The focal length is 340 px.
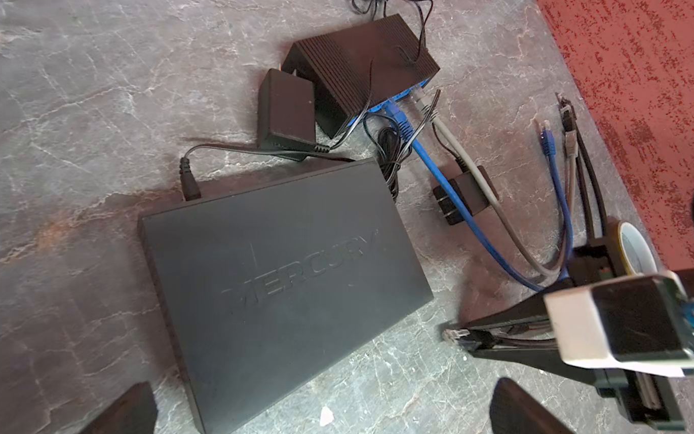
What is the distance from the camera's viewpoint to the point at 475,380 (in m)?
0.276

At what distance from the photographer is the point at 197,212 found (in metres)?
0.170

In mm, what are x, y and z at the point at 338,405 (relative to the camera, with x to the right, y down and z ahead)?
(-6, 105, 209)

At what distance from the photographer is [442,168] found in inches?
13.30

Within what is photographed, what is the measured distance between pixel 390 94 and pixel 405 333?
0.568 feet

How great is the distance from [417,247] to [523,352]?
9.8 centimetres

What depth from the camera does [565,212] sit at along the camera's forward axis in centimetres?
42.5

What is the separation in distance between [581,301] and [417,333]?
0.115m

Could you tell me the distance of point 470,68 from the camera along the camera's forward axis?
429mm

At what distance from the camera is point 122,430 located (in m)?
0.078

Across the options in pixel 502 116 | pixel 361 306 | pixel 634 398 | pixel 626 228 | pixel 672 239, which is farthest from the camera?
pixel 672 239

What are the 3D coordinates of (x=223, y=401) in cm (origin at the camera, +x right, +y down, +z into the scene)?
(-5.6, 7.7, 15.3)

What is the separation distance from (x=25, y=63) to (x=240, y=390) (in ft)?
0.641

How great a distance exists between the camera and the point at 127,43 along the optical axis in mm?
202

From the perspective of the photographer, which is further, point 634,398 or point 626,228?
point 626,228

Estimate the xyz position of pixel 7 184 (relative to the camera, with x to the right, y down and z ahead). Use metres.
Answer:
(-0.161, -0.014, 0.150)

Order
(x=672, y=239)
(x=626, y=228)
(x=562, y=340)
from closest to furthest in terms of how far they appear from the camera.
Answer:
(x=562, y=340), (x=626, y=228), (x=672, y=239)

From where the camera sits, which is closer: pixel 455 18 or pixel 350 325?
pixel 350 325

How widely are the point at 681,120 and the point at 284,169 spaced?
65.5cm

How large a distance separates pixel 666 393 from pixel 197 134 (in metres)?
0.313

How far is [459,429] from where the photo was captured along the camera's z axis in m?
0.253

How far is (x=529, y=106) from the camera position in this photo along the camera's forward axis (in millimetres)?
484

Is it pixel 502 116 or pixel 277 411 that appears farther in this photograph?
pixel 502 116
